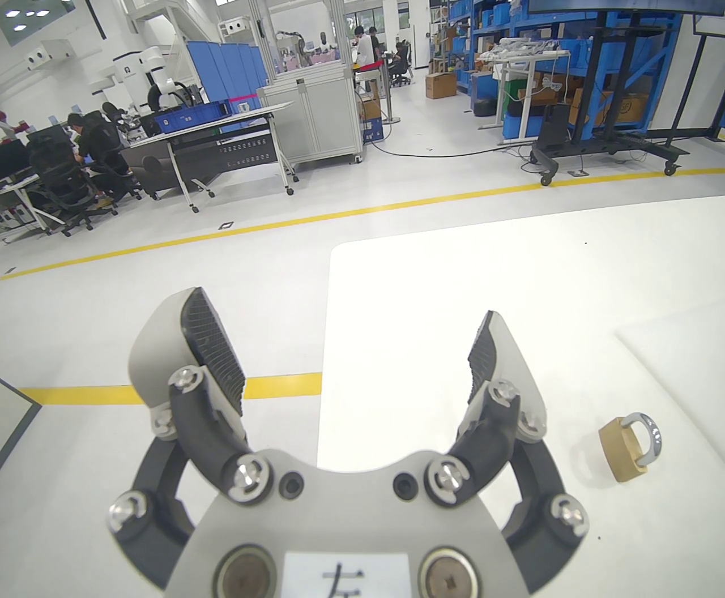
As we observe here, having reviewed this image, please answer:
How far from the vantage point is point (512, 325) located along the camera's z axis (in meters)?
0.331

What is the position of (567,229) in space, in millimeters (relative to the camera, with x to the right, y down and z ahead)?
(358, -117, 436)

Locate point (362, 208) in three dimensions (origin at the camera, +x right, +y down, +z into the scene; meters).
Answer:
(0.082, -0.716, 2.126)

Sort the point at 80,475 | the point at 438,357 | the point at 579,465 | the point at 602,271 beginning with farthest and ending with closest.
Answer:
the point at 80,475 > the point at 602,271 > the point at 438,357 > the point at 579,465

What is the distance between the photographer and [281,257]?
183.0 centimetres

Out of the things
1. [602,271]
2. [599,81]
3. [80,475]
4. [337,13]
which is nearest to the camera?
[602,271]

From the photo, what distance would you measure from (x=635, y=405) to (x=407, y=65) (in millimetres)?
7122

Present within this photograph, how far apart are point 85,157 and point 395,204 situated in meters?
4.117

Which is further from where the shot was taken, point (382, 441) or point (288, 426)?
point (288, 426)

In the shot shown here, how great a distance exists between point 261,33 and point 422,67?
183.15 inches

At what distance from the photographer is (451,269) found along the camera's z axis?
1.368 ft

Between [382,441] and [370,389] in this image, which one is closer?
[382,441]

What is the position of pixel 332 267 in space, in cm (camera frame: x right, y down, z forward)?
(-3.5, -5.6, 46.9)

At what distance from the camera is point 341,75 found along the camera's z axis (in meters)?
2.453

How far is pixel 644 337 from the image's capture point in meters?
0.286

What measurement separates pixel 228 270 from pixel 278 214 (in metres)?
0.741

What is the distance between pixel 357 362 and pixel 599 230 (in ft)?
1.475

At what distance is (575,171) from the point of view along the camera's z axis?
192.5cm

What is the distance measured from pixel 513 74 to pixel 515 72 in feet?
0.142

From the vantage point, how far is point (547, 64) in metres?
2.188

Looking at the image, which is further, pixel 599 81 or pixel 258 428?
pixel 599 81

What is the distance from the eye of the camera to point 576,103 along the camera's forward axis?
1.962m

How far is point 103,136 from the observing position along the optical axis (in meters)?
3.089
